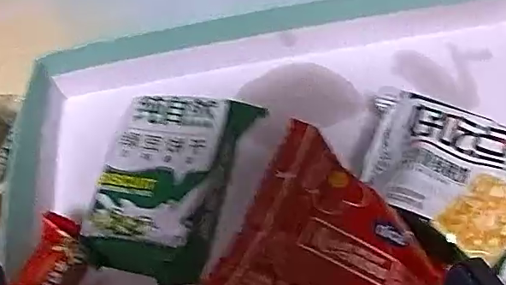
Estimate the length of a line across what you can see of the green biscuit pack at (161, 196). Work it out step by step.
Actual size ≈ 7.1 cm
Endpoints: (132, 272), (200, 97)
Apparent size = √((200 - 132)² + (272 - 97)²) = 188 px
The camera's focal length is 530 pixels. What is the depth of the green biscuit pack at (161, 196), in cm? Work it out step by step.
Distance from the camera = focal length × actual size / apparent size = 530 × 7.1 / 188 = 20.0 cm
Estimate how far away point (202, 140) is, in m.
0.194
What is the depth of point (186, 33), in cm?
23.0
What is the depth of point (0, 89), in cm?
26.1
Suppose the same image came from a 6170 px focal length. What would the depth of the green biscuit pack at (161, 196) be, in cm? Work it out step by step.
Distance from the camera = focal length × actual size / apparent size = 6170 × 7.1 / 188 = 233.0 cm
